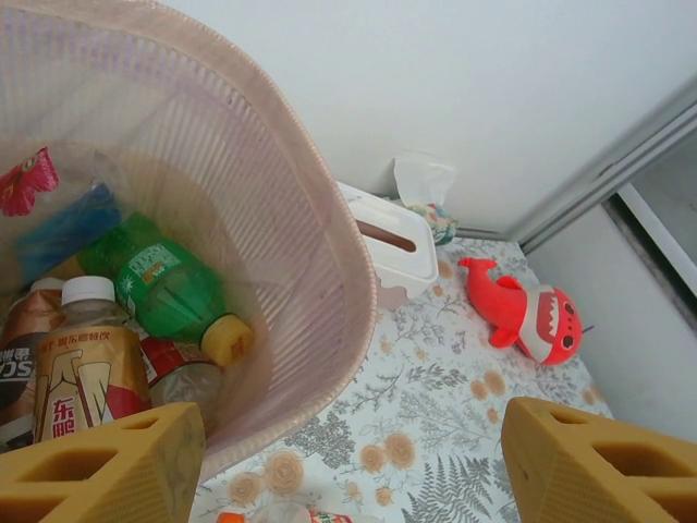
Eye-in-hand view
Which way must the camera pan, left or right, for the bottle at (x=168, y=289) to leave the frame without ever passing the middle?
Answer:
right
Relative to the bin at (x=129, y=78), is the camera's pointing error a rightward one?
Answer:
yes
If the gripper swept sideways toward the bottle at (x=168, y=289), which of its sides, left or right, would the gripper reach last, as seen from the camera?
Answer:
left
